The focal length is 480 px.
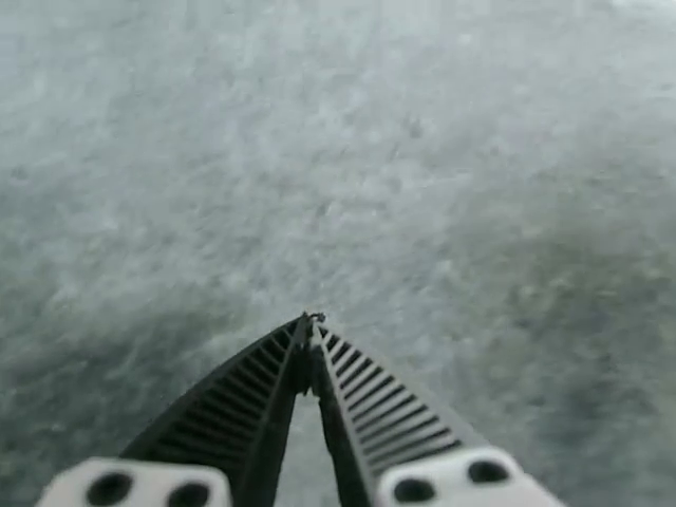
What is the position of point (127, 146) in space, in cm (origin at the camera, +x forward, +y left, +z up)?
(20.5, 9.1, 4.6)

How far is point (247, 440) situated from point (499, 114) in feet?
0.704

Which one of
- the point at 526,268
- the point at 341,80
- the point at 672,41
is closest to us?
the point at 526,268

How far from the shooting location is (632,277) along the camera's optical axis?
0.204m

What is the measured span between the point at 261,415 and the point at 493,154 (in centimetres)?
18.2

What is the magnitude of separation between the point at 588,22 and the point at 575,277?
0.192 meters

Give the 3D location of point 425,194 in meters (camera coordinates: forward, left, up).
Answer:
(0.213, -0.039, 0.026)

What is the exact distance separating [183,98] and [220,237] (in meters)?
0.078

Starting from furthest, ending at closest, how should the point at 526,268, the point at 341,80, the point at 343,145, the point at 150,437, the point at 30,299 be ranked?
the point at 341,80 > the point at 343,145 > the point at 526,268 > the point at 30,299 > the point at 150,437

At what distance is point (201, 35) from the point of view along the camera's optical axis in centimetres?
24.7

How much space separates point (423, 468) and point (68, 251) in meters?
0.157

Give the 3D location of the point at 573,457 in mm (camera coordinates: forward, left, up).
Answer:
(163, -80, -70)

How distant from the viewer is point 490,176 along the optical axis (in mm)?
223

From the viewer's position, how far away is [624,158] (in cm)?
24.0

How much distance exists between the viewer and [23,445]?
14.6cm

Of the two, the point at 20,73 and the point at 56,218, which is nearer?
the point at 56,218

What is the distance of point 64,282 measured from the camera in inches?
6.78

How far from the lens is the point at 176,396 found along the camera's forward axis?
0.518ft

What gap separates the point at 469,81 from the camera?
0.838 ft

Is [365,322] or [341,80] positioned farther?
[341,80]

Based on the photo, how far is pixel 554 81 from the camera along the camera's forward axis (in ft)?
0.867

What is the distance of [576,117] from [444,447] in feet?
0.743
